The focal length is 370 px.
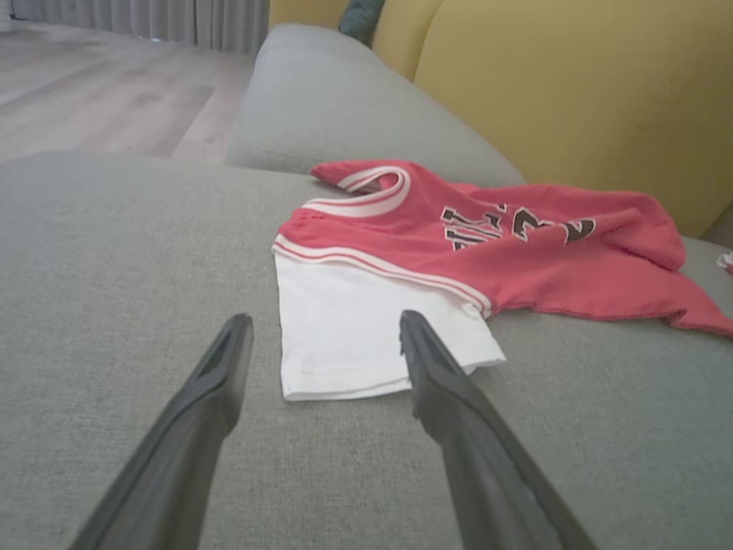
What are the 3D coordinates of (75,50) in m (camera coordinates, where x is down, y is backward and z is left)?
(-1.447, -2.176, 1.854)

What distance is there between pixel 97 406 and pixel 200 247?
0.13 m

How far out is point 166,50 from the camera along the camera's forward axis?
2.65 metres

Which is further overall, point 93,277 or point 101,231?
point 101,231

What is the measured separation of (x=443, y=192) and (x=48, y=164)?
1.267 ft

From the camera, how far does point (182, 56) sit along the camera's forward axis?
8.506ft

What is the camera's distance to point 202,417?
6.7 centimetres

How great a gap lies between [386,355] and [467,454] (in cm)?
15.0

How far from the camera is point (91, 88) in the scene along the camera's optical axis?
1.63 metres

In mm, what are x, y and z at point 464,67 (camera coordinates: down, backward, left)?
(-600, -1129, -281)

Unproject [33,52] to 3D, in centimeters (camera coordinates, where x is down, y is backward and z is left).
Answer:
(-132.8, -196.0, 195.1)

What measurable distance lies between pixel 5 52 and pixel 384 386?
9.679 ft

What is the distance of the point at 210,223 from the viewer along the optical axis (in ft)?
0.95

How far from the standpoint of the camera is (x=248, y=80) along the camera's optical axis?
2396 mm

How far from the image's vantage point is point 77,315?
0.626 feet

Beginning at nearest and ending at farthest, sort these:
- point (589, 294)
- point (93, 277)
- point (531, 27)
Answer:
point (93, 277) → point (589, 294) → point (531, 27)

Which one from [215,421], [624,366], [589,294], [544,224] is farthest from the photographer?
[544,224]

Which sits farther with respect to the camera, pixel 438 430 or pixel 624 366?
pixel 624 366

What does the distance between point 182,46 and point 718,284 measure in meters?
3.64

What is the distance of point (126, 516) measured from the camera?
48 mm

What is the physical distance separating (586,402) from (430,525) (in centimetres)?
13.2

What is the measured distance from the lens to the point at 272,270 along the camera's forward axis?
259 mm
